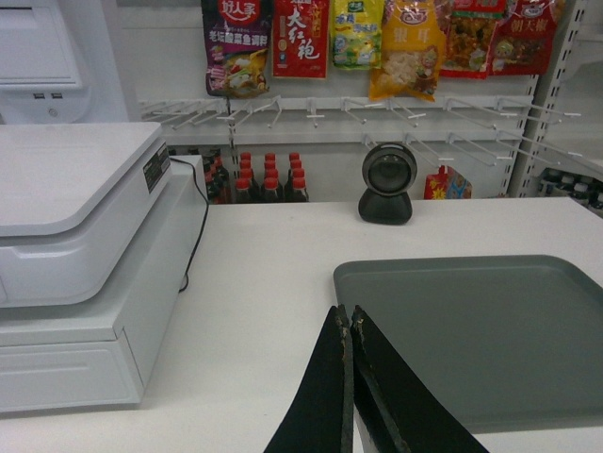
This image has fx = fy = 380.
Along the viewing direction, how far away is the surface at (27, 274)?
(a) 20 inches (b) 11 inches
(b) 11 inches

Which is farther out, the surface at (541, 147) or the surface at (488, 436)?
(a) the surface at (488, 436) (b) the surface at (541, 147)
(b) the surface at (541, 147)

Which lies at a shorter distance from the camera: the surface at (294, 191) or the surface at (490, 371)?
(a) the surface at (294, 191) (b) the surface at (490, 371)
(b) the surface at (490, 371)

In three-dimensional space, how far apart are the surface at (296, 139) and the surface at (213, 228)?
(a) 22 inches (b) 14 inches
(a) 22 inches

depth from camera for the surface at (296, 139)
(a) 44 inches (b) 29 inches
(a) 44 inches

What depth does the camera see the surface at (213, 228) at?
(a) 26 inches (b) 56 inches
(a) 26 inches

